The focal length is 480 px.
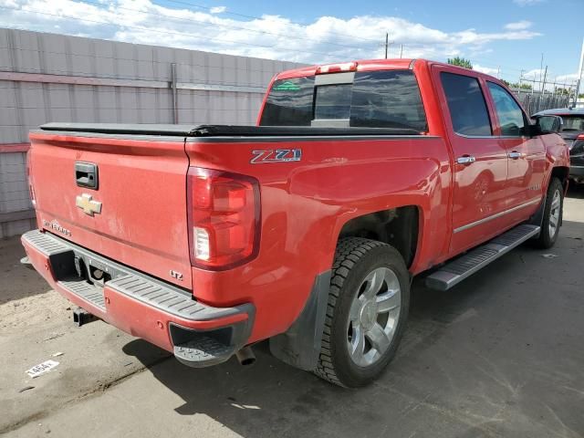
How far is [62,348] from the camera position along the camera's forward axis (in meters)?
3.52

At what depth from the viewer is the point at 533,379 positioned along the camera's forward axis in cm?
315

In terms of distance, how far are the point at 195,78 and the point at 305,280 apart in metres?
6.76

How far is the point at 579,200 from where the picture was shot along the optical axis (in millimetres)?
10031

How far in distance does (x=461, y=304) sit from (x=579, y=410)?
164cm

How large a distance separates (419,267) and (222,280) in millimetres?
1854

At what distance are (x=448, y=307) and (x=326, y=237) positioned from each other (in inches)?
92.5

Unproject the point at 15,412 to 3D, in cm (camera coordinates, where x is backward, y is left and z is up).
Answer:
(-277, 159, -112)

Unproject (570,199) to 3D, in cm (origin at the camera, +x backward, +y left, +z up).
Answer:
(-1016, -591, 42)

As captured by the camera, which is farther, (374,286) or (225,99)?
(225,99)

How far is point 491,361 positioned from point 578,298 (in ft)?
5.84

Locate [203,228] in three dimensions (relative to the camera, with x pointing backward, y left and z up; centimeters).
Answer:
(-205, 38, -4)

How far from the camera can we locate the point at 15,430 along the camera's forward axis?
2631 mm

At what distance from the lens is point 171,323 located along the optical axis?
2.09m

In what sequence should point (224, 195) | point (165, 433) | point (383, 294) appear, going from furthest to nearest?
point (383, 294)
point (165, 433)
point (224, 195)

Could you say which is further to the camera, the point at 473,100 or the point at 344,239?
the point at 473,100

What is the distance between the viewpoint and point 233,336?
83.2 inches

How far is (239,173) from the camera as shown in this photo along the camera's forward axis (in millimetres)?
2045

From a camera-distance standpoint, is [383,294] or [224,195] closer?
[224,195]

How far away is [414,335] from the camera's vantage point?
3770mm

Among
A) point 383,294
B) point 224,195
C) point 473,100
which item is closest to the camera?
point 224,195

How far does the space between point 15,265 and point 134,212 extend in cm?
364

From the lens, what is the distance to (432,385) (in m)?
3.06
